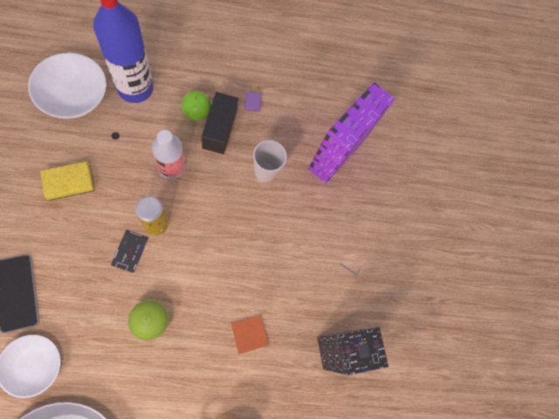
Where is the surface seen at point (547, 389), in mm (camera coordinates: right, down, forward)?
(617, 416, 1058)

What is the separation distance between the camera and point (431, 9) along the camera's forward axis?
1.328m

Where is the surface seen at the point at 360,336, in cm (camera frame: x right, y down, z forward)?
(14.7, 23.2, 83.7)

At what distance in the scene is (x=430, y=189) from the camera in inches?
45.75

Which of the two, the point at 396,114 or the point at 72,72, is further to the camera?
the point at 396,114

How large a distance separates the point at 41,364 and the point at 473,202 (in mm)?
1059

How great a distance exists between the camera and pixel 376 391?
1.005 metres

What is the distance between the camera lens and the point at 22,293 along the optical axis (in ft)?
3.131

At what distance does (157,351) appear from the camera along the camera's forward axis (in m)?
0.966

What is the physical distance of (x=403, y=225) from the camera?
1.125 meters

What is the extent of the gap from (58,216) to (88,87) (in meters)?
0.325

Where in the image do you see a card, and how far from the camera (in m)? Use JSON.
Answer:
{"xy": [129, 251], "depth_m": 1.016}

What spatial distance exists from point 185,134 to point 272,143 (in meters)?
0.227

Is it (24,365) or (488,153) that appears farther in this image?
(488,153)

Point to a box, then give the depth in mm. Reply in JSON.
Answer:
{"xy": [350, 132], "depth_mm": 937}

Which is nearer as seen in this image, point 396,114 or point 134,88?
point 134,88

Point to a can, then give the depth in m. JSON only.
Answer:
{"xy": [151, 215], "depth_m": 0.911}

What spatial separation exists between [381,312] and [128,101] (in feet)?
2.569

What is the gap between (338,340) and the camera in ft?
2.783

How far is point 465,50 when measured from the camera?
130.3cm
